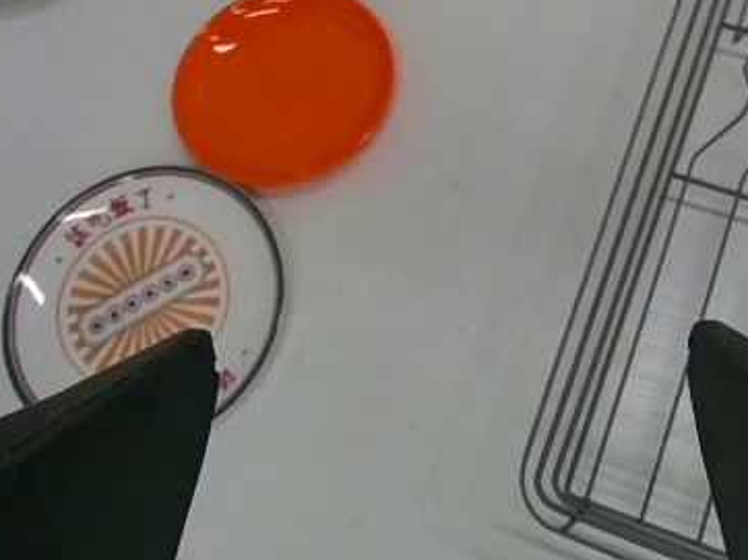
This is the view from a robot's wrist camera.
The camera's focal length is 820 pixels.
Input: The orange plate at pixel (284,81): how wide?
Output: 14.9 cm
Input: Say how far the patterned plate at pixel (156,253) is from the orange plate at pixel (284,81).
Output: 13.9 cm
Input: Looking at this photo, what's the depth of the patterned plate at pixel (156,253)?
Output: 51.7 cm
